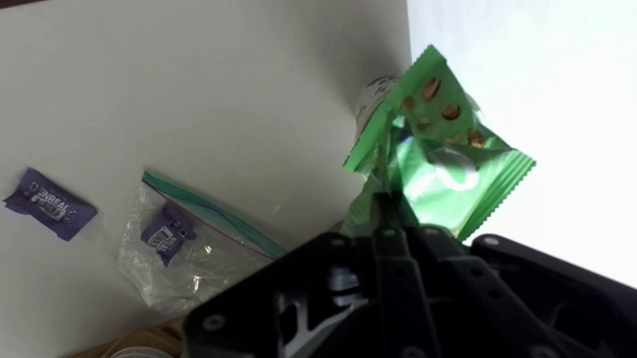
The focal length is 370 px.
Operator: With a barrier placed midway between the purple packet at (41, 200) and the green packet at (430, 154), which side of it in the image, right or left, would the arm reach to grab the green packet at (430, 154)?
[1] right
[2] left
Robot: [1]
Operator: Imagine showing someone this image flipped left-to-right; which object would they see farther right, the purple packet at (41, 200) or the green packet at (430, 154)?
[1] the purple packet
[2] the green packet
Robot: [1]
